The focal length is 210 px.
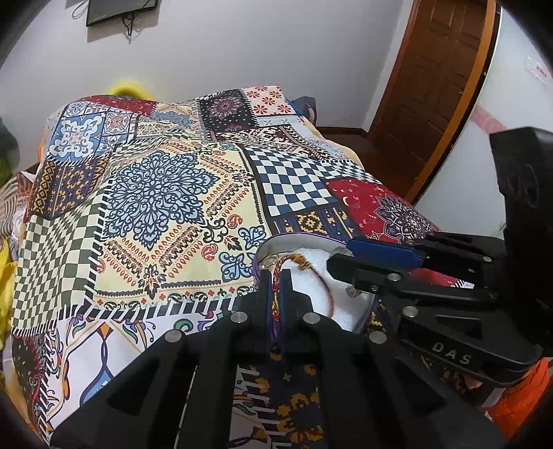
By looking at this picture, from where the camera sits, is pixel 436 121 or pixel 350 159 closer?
pixel 350 159

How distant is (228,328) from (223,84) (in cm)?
136.2

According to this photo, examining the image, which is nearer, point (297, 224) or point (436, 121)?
point (297, 224)

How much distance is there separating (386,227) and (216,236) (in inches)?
7.44

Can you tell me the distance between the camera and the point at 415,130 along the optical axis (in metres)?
1.389

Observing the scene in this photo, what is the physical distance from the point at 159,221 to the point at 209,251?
5.7cm

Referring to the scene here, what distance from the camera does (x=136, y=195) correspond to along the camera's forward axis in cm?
18.6

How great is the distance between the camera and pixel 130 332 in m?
0.107

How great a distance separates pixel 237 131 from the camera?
48.6cm

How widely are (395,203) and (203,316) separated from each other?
0.274m

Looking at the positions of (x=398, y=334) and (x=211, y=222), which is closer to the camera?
(x=398, y=334)

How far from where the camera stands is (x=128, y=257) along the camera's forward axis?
14.7cm

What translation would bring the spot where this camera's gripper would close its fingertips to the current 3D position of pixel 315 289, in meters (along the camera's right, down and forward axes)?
(0.029, 0.015, 0.020)

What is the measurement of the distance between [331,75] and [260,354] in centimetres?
176.7

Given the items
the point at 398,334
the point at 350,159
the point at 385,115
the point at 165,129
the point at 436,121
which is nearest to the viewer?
the point at 398,334

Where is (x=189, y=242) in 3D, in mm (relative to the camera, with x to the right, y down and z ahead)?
(-75, 17, 171)

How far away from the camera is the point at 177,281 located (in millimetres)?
146

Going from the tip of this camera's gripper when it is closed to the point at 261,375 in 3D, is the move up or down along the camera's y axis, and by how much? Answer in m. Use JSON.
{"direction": "down", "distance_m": 0.069}

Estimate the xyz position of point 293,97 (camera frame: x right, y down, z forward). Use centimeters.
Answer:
(12.3, -91.5, 136.0)

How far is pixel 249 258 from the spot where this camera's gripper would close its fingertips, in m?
0.059

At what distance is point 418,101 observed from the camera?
1255 millimetres

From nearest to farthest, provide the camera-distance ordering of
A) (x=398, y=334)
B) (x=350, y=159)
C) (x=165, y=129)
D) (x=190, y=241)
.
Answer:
(x=398, y=334) → (x=190, y=241) → (x=165, y=129) → (x=350, y=159)

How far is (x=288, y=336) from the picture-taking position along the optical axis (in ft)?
0.233

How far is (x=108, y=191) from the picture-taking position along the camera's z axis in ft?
0.582

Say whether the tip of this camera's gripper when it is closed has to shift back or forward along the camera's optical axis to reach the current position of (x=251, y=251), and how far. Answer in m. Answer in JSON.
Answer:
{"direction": "forward", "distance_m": 0.059}

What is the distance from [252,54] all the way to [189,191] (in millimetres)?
1255

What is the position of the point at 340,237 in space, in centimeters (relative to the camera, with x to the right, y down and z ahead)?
(6.5, 1.5, 21.1)
